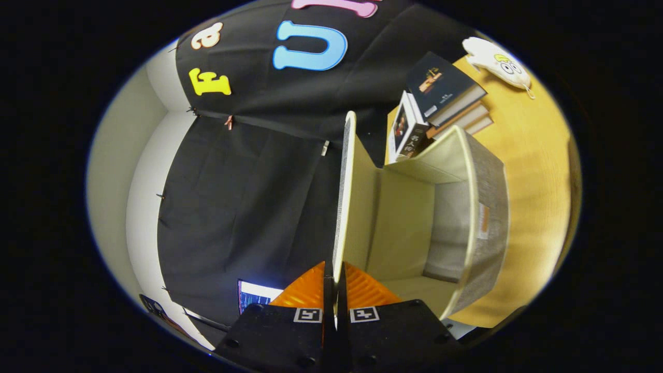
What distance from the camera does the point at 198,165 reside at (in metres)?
0.887

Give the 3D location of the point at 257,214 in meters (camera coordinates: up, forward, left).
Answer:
(-0.146, 0.926, 0.465)

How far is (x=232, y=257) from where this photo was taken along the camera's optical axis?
0.833 metres

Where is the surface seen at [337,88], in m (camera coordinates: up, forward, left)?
(0.573, 0.665, -0.011)

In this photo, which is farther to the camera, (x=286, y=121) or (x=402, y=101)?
(x=286, y=121)

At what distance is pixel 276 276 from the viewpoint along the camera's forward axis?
869 millimetres

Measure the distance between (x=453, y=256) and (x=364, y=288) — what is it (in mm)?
273

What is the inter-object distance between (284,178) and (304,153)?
23.4cm

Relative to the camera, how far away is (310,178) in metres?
1.039

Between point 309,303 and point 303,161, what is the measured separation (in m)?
1.040

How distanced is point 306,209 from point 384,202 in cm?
74.3

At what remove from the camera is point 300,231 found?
962 millimetres

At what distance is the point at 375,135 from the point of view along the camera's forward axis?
0.951m

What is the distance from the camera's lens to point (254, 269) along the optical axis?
2.787 feet

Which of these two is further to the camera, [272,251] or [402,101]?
[272,251]

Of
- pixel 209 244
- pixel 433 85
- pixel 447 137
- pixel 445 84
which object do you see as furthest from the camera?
pixel 209 244

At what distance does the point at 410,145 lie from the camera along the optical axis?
416 millimetres
